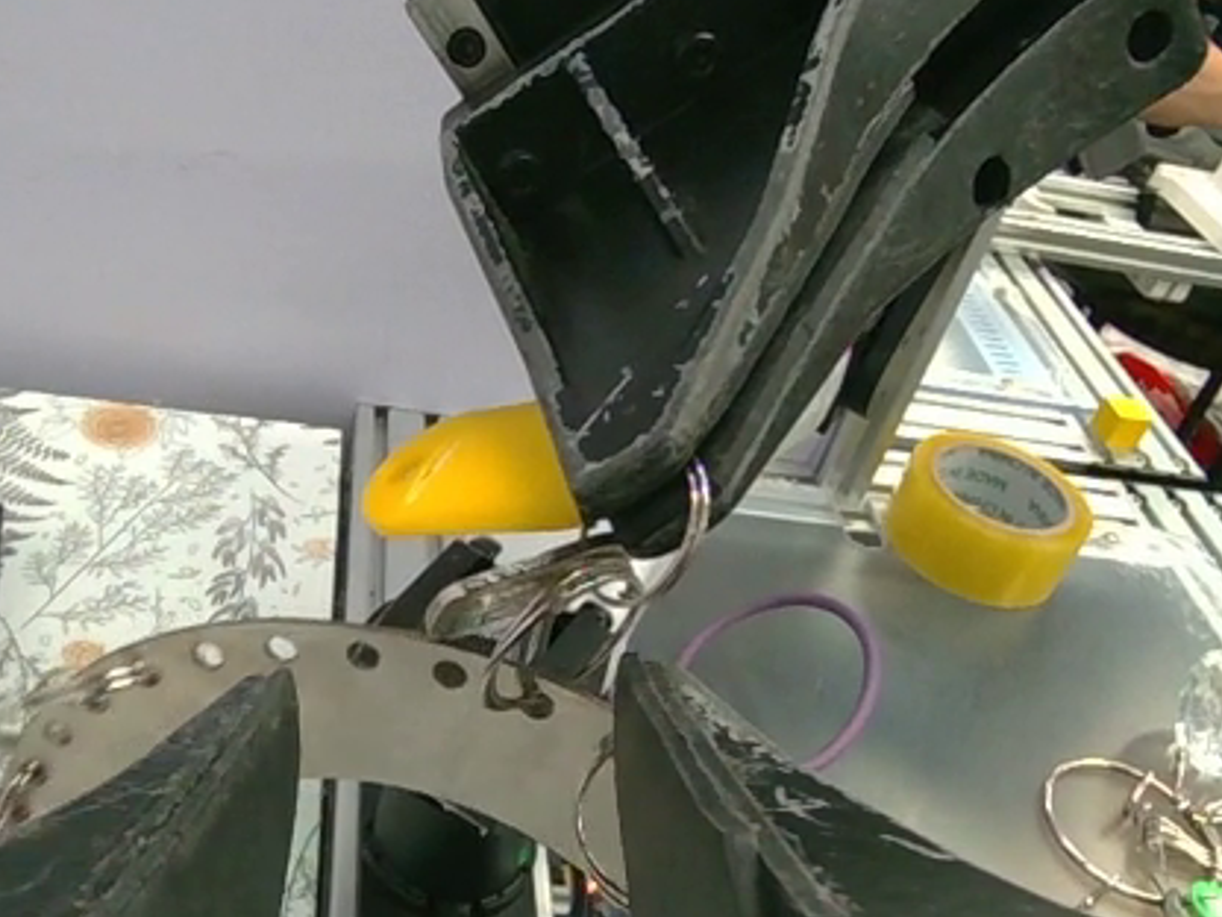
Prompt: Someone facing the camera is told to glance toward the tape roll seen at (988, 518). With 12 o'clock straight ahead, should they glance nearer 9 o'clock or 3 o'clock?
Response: 9 o'clock

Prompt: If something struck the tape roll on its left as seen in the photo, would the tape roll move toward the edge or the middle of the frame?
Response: the edge

